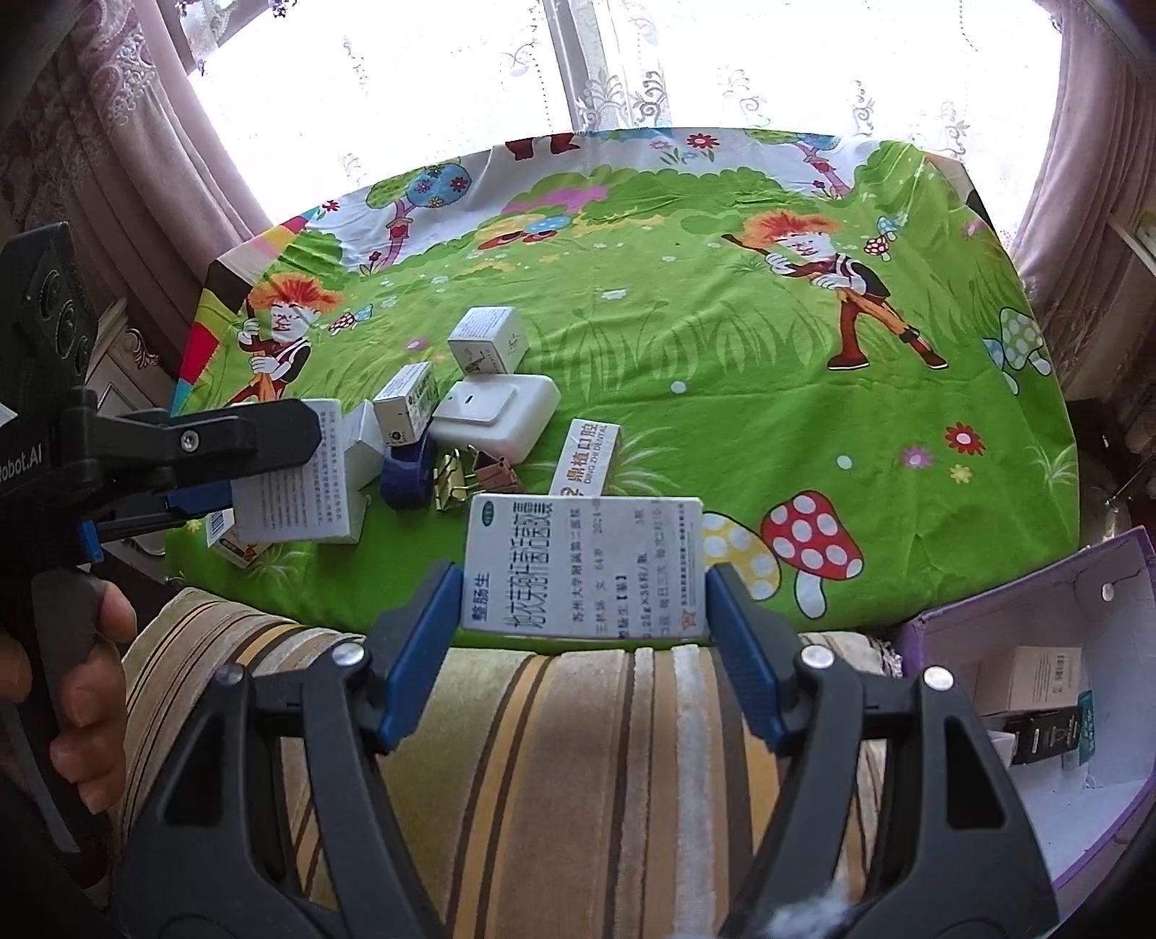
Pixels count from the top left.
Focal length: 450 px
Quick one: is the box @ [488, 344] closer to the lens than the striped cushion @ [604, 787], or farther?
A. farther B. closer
A
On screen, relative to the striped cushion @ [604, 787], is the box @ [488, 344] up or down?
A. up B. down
A
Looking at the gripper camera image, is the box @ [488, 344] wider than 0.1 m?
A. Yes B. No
B
